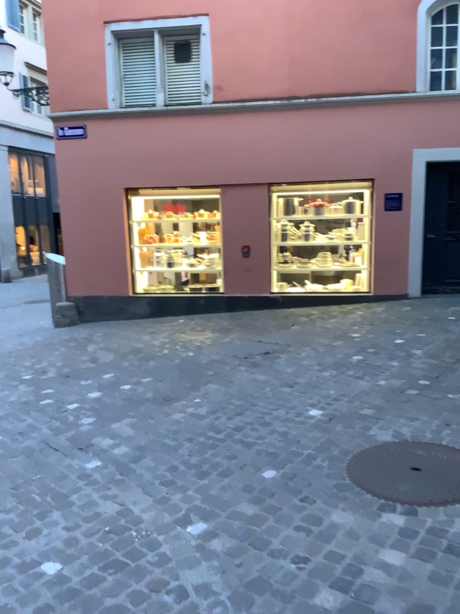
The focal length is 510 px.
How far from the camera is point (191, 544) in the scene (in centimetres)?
220

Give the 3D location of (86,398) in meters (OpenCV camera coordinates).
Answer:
(-1.23, 0.84, 4.44)

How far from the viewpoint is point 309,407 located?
374 centimetres

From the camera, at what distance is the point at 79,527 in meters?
2.37

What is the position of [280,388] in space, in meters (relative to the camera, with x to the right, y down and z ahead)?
(0.43, 0.73, 4.26)

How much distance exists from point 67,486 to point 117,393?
1.73 m

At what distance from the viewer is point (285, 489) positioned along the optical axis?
2.60 m

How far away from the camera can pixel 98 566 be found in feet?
6.80

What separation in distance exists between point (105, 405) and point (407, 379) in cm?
248

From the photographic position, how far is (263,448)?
3.11 m

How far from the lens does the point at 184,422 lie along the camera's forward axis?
12.0 ft

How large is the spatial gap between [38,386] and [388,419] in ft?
10.7

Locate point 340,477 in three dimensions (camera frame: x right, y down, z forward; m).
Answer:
(0.58, 0.92, 2.69)

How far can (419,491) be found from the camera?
98.0 inches

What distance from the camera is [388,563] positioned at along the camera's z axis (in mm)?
1975

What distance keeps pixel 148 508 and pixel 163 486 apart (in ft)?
0.71

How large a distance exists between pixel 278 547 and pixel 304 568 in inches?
6.8
